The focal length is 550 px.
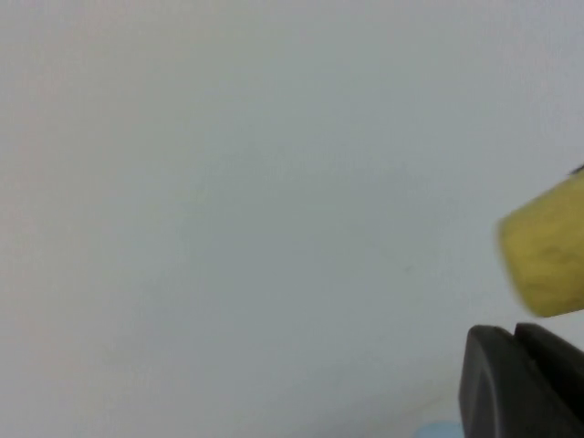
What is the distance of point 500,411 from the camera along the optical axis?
0.08 m

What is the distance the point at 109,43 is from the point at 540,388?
368 mm

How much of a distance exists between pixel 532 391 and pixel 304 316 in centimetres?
35.8

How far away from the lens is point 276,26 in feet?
1.25

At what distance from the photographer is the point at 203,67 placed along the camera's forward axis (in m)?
0.39

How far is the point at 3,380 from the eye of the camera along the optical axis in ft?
1.46

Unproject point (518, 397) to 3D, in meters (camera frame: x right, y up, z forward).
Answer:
(0.034, -0.026, 0.085)

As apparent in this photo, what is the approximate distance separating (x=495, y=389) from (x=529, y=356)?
15mm

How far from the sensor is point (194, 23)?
378 millimetres

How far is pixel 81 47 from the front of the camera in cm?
38.1

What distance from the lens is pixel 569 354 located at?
99 mm

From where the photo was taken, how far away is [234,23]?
379 millimetres

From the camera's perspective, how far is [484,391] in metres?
0.10

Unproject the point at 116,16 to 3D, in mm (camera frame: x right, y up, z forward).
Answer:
(-120, 140, 376)

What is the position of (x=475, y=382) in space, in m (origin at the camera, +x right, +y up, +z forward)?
(0.035, -0.030, 0.107)
